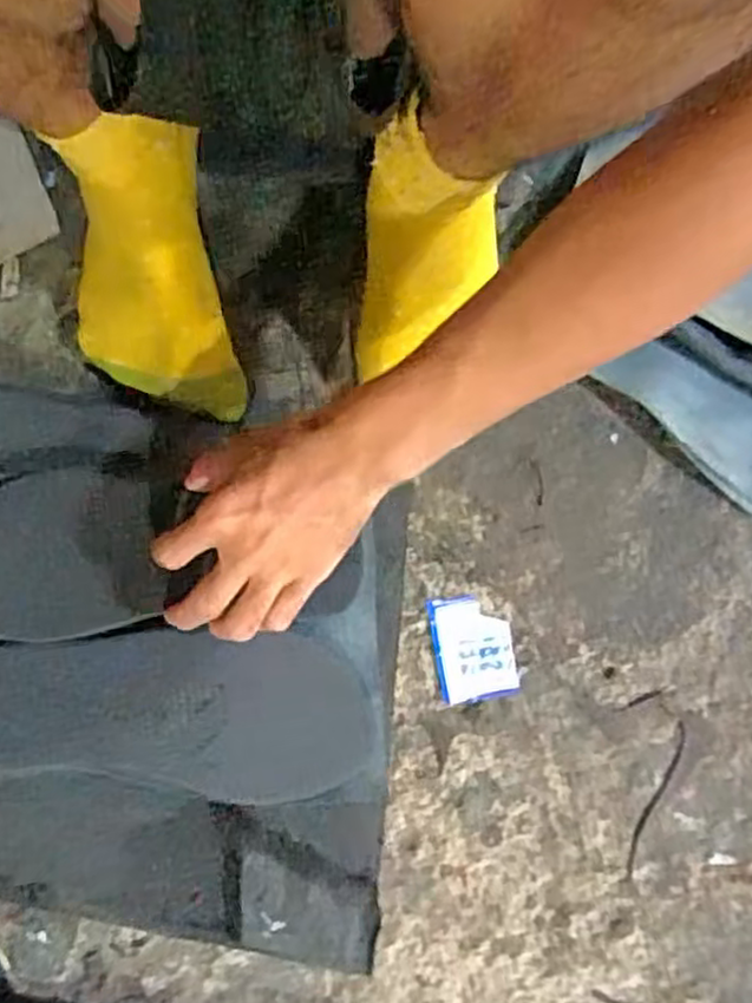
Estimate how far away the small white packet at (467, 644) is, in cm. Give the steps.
Edges: (463, 596), (481, 701)
Actual size ~ 6.8 cm
Size in pixels = sqrt((481 - 463)**2 + (701 - 596)**2) = 107 px
Focal length ~ 830 px
Distance = focal length * actual size / size in pixels = 830 * 6.8 / 107 = 52.7 cm
